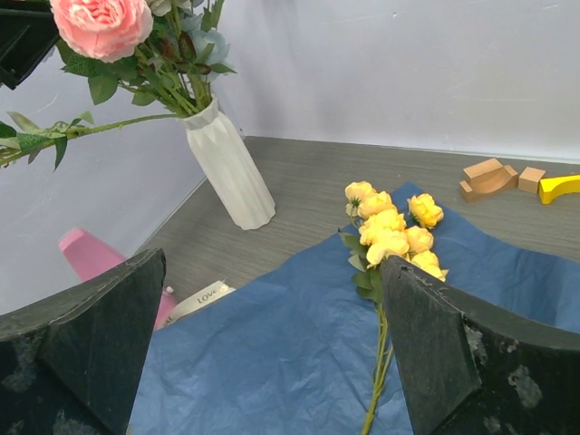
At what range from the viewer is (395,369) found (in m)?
0.458

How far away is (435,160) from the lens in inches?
26.83

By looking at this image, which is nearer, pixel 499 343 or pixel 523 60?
pixel 499 343

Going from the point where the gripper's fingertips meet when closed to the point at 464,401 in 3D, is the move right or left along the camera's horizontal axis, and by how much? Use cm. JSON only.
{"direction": "right", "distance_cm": 4.5}

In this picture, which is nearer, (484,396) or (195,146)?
(484,396)

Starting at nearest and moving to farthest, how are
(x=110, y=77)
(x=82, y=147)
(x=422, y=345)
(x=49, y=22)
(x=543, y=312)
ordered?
(x=422, y=345), (x=49, y=22), (x=543, y=312), (x=110, y=77), (x=82, y=147)

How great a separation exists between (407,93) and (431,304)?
635 mm

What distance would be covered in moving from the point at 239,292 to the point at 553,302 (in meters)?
0.406

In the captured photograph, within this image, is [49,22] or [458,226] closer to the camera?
[49,22]

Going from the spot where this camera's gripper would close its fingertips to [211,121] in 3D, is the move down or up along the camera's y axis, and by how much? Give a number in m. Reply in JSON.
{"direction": "up", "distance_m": 0.160}

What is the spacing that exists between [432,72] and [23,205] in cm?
73.3

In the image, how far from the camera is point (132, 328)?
119 millimetres

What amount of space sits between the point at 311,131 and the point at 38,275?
61.5 centimetres

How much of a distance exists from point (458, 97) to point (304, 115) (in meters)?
0.313

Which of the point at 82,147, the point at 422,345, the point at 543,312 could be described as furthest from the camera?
the point at 82,147

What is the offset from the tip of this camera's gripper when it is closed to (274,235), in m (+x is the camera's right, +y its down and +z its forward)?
(-0.021, 0.014, 0.539)

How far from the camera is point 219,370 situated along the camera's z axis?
520 millimetres

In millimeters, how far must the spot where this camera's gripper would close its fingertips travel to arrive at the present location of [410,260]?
411

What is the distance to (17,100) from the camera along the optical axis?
2.126 feet

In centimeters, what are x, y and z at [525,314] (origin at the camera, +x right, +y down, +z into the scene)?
(25.4, 10.4, 42.8)

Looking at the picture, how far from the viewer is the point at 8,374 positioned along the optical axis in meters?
0.063

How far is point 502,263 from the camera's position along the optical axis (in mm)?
494

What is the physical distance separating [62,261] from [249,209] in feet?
1.294

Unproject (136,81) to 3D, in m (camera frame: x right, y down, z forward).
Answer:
(-0.203, -0.180, 0.508)

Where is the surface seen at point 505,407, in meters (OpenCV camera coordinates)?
(0.038, 0.034, 0.070)

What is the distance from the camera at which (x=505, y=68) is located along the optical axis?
56.0 cm

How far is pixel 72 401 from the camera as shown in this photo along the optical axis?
0.083 metres
